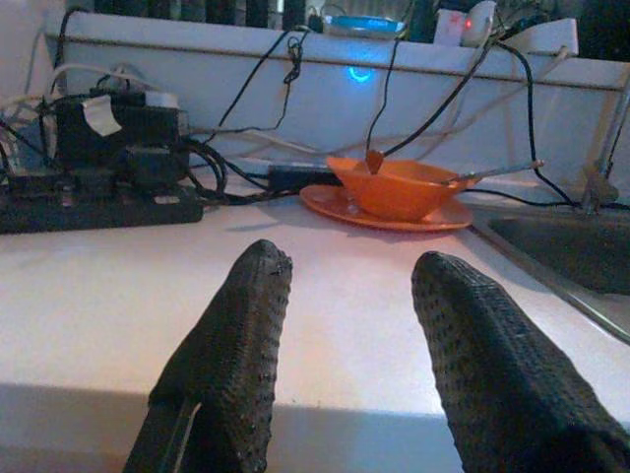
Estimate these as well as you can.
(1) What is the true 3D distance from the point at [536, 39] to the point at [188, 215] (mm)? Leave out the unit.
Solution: 563
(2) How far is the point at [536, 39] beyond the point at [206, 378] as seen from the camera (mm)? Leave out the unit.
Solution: 519
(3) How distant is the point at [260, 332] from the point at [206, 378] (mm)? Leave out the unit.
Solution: 14
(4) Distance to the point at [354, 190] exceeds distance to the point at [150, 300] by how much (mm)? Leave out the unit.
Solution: 214
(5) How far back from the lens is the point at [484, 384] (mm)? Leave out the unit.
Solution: 64
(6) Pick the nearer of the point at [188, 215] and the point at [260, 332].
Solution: point at [260, 332]
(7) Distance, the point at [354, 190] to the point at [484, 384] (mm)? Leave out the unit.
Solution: 424
